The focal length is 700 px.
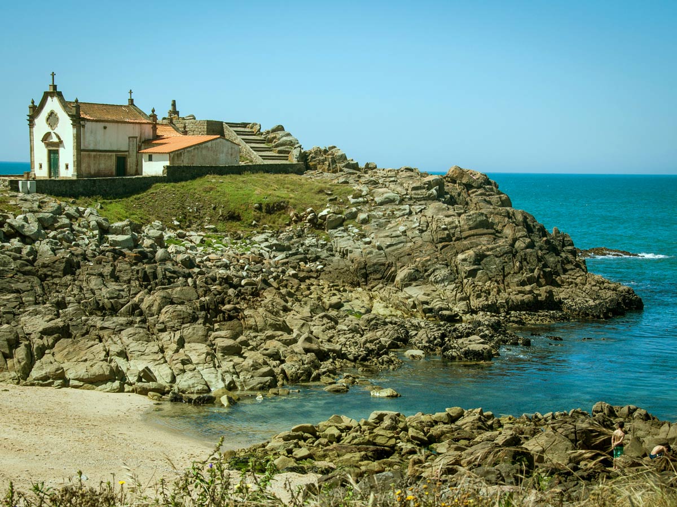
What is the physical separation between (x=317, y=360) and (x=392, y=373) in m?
3.40

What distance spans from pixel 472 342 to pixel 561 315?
954cm

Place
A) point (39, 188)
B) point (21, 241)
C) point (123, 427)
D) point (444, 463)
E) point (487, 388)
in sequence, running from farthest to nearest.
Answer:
point (39, 188), point (21, 241), point (487, 388), point (123, 427), point (444, 463)

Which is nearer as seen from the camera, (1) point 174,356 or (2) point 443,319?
(1) point 174,356

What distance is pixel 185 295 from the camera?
33375 mm

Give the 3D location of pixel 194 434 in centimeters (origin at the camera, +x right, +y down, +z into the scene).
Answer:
(-481, 606, 2342)

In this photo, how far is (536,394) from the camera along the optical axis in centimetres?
2822

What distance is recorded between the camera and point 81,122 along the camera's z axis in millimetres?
49062

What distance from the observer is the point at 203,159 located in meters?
55.2

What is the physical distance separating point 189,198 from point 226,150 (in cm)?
970

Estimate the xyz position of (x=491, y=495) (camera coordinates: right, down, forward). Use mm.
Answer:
(2671, 4225, 12195)

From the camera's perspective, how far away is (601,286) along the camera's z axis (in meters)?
45.8

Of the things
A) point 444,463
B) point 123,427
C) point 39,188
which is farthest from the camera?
point 39,188

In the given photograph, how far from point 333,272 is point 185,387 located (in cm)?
1647

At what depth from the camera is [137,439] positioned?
2245 cm

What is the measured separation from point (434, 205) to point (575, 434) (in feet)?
96.4

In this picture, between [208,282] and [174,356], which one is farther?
[208,282]

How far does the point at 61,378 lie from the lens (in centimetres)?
2736

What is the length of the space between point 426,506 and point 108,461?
40.2 feet

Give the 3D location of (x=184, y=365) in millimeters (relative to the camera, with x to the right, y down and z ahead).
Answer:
(-6275, 4594, 28547)

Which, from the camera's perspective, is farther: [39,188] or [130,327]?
[39,188]

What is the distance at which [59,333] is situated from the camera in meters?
29.2

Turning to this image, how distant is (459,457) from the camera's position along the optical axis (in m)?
19.7
